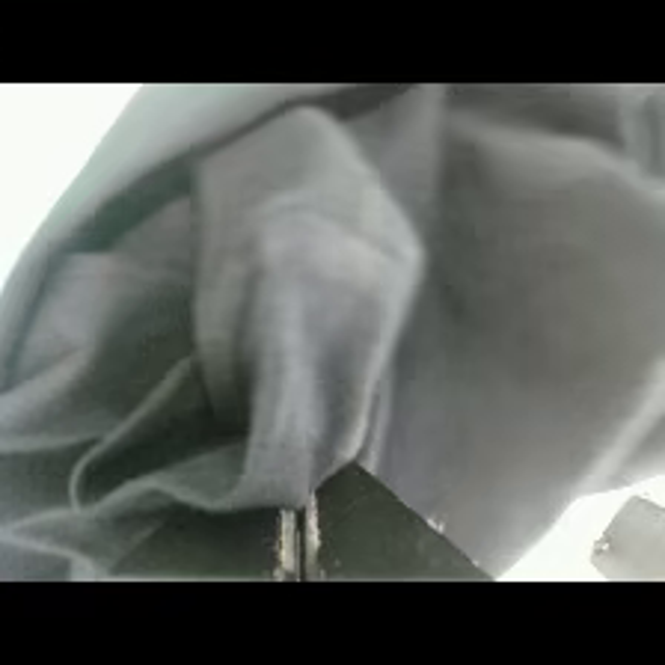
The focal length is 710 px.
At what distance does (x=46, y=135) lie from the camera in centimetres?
14.6

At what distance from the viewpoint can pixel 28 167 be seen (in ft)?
0.481

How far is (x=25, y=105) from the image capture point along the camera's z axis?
14.1 centimetres

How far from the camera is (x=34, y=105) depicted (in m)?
0.142

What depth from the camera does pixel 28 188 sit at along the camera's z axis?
0.148 metres
